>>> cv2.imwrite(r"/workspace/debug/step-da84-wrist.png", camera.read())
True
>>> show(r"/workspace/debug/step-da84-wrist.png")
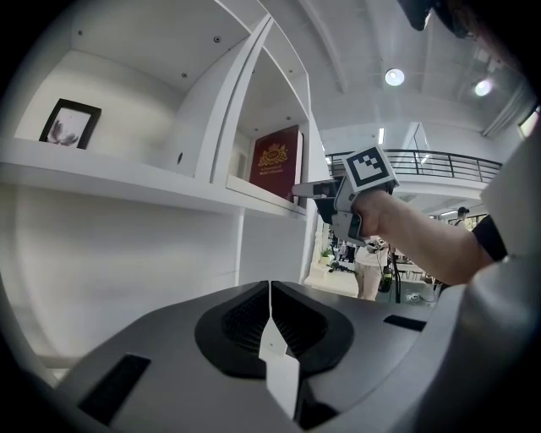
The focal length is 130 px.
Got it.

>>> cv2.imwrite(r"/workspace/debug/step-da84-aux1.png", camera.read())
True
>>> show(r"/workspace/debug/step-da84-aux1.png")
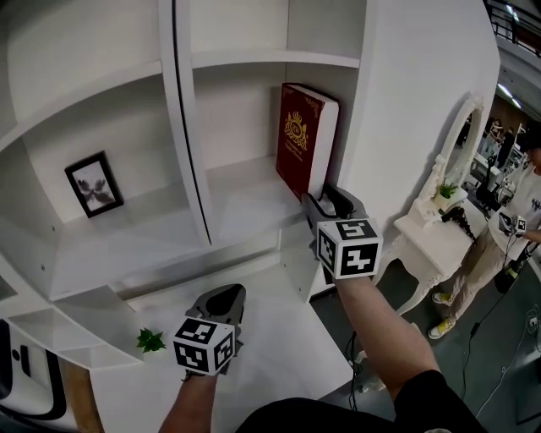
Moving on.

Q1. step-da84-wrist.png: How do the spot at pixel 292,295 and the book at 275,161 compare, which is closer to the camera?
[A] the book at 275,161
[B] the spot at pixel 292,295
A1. B

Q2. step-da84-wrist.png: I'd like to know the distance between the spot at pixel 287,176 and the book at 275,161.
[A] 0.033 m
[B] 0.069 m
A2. B

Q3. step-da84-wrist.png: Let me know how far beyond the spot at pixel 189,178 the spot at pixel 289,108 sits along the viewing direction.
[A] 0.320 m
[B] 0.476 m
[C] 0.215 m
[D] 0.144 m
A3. C

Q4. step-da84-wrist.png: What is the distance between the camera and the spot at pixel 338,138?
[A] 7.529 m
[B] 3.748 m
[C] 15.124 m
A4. B

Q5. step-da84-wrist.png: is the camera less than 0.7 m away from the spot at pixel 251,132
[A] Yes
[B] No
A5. A

